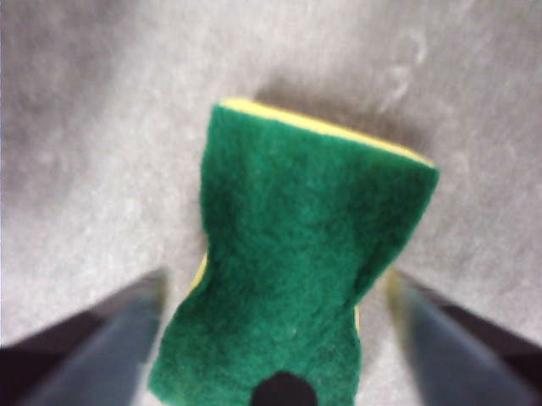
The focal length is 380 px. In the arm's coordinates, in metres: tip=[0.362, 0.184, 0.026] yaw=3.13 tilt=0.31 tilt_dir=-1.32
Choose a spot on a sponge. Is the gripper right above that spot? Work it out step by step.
Sponge: pixel (296, 254)
Spot straight below the gripper: (277, 275)
Gap right in the image ≈ 0.008 m
Gap up in the image ≈ 0.012 m
Image right, in the arm's axes = (cos(yaw), sin(yaw)) = (cos(3.13), sin(3.13)) = (-1.000, 0.012)
Image up, in the arm's axes = (-sin(yaw), cos(yaw)) = (-0.012, -1.000)
Move = gap right × image right + gap up × image up = 0.008 × (-1.000, 0.012) + 0.012 × (-0.012, -1.000) = (-0.008, -0.012) m
Goal = tip + move = (0.362, 0.184) + (-0.008, -0.012) = (0.354, 0.172) m
Length of the move = √((-0.008)² + (-0.012)²) = 0.014 m
Lined up (within 0.02 m)? 0.014 < 0.02, so yes
